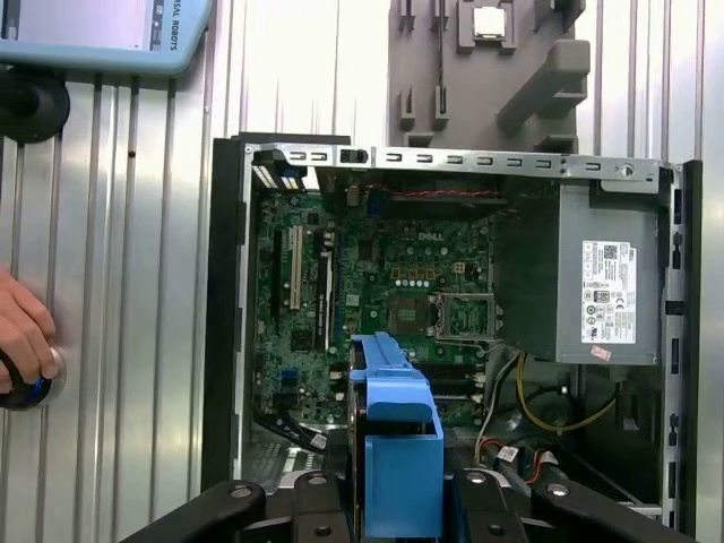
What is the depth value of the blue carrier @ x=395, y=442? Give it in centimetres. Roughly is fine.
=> 12
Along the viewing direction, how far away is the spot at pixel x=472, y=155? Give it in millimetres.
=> 325
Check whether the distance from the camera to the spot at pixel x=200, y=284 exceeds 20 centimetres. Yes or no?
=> Yes.
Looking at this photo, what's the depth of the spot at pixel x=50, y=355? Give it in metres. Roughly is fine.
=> 0.45
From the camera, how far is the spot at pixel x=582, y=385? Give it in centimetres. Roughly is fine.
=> 49
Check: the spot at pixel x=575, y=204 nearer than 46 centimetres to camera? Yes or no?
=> Yes.
